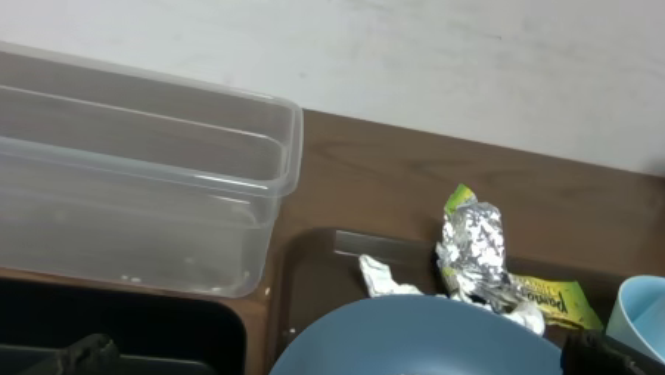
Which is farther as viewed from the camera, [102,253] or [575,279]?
[575,279]

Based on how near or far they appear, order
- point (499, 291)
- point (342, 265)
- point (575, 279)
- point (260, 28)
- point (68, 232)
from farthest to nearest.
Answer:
point (260, 28), point (575, 279), point (342, 265), point (499, 291), point (68, 232)

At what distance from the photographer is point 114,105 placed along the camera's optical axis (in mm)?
367

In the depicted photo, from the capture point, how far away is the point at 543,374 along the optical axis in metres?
0.275

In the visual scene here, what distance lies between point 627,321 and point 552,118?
39.2cm

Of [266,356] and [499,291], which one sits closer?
[266,356]

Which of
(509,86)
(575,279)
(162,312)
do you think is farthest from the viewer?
(509,86)

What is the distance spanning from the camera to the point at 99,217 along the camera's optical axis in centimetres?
27.9

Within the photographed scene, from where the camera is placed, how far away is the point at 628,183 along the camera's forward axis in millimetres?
650

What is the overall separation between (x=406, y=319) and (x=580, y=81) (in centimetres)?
48.1

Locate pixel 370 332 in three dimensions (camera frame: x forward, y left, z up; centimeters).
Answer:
(28.0, -2.3, -8.5)

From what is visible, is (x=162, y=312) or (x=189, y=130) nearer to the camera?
(x=162, y=312)

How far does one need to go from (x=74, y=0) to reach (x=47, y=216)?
36.8 centimetres

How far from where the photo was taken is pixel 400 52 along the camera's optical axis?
1.918 ft

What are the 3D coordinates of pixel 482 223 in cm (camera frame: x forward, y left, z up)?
(37.1, -11.7, -2.8)

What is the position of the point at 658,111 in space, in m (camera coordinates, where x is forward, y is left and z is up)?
(0.640, -0.445, 0.104)

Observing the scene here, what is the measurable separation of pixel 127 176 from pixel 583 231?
462 millimetres

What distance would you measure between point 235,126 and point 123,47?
282mm

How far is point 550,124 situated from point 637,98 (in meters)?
0.118

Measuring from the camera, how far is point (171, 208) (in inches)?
10.87

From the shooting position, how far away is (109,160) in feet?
0.831

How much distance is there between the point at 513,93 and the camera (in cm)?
61.8

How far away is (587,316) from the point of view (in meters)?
0.372
